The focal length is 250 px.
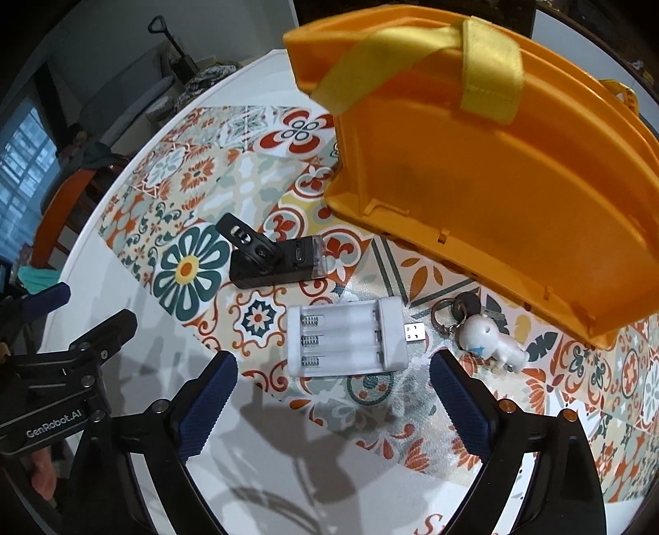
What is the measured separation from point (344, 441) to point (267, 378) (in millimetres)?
68

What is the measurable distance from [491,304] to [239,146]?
313 mm

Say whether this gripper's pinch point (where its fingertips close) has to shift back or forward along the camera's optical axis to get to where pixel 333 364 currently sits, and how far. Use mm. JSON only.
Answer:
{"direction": "forward", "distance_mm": 27}

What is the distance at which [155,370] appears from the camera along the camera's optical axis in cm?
17.7

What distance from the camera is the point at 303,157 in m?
0.237

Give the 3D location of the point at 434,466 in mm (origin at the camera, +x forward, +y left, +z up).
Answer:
(127, -67, -122)

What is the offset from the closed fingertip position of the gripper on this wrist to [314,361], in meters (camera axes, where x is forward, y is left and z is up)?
(0.027, 0.013, -0.013)

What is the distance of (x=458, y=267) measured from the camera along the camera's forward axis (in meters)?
0.174

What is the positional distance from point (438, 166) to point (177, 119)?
1.611 feet

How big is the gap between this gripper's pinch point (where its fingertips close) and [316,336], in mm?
36

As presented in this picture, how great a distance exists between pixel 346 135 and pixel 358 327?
0.388ft

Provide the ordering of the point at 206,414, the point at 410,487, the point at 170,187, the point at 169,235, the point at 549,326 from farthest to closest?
the point at 170,187, the point at 169,235, the point at 549,326, the point at 410,487, the point at 206,414

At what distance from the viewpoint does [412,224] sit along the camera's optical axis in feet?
0.567

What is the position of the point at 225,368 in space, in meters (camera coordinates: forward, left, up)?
(0.096, 0.045, -0.036)

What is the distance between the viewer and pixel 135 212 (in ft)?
0.846

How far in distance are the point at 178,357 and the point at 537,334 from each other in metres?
0.289

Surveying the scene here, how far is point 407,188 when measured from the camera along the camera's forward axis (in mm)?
148

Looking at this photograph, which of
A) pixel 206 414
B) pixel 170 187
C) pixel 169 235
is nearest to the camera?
pixel 206 414

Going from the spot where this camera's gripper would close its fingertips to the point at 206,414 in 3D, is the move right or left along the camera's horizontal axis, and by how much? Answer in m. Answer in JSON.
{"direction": "left", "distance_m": 0.048}

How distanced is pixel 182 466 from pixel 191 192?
0.281 meters

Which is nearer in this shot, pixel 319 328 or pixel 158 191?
pixel 319 328

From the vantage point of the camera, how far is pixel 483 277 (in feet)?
0.509

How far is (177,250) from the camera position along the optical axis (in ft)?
0.713

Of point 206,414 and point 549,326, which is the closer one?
point 206,414

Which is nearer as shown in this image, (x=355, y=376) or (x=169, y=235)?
(x=355, y=376)

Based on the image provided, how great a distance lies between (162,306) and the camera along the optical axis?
19.8cm

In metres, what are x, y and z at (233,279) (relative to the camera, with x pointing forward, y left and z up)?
(0.176, 0.073, 0.003)
